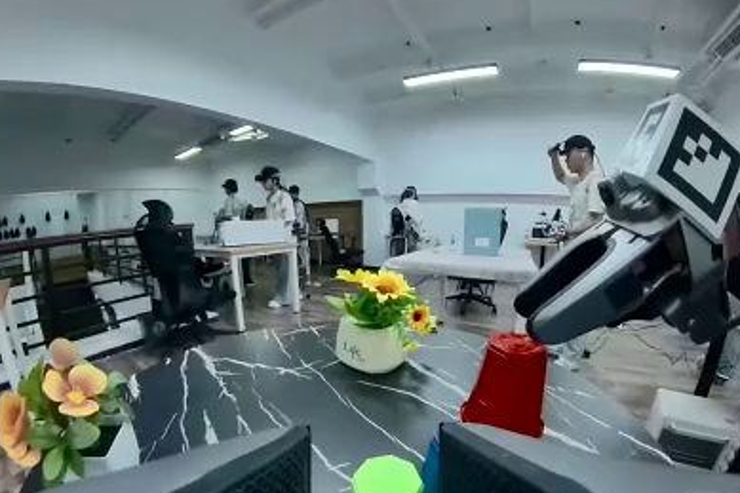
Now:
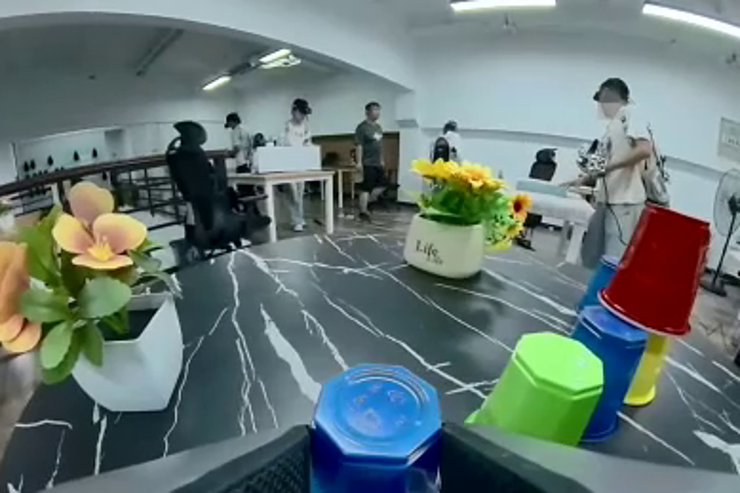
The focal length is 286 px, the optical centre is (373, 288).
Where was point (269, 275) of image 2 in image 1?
[215, 377]
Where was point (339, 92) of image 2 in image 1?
[305, 160]
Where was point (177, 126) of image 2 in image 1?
[146, 203]
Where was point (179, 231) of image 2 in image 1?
[147, 303]
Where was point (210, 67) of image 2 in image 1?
[181, 138]
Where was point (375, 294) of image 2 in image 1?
[303, 396]
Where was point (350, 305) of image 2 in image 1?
[279, 410]
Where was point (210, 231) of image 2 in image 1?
[176, 306]
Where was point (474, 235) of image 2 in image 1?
[390, 336]
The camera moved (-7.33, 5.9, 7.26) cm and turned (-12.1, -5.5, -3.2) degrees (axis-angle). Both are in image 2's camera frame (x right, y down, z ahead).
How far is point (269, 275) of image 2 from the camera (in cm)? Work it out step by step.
In image 1: (215, 377)
Lens distortion: too large to triangulate
Depth by eye ≈ 40.8 cm
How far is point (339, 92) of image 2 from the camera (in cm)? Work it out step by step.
In image 1: (305, 160)
Lens distortion: too large to triangulate
Depth by eye ≈ 498.1 cm
